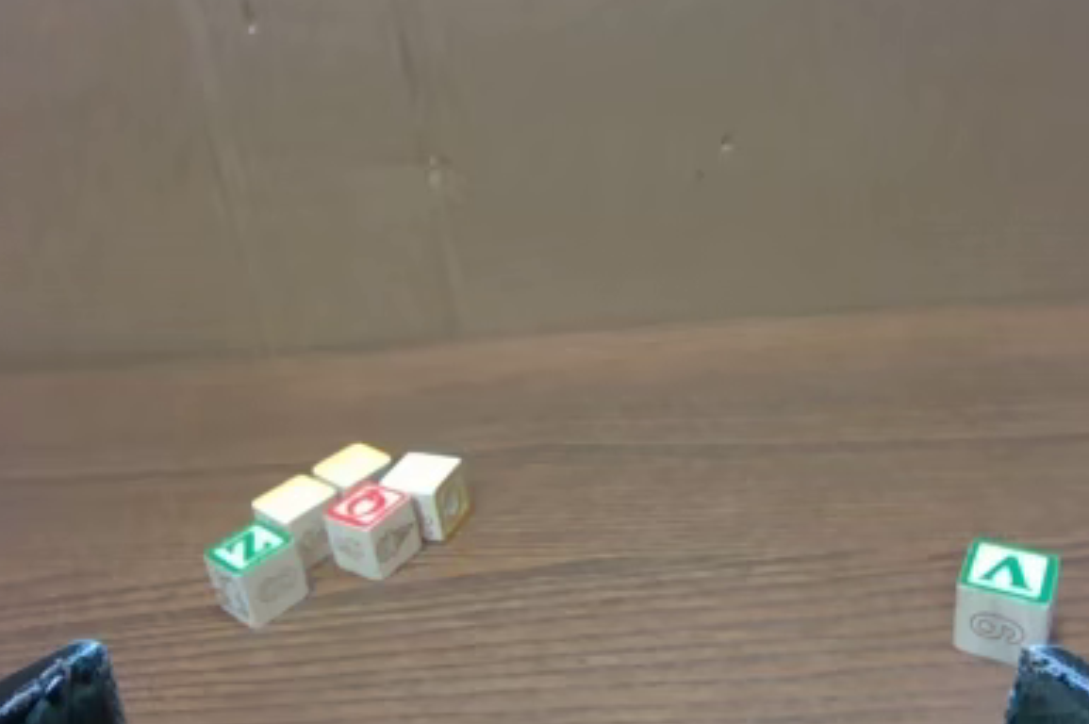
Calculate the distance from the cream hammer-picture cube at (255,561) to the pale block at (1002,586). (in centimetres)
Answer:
29.3 centimetres.
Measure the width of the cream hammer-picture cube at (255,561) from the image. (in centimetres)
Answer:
3.7 centimetres.
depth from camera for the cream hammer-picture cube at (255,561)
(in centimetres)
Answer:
39.3 centimetres.
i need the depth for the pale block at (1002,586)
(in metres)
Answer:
0.313 metres.
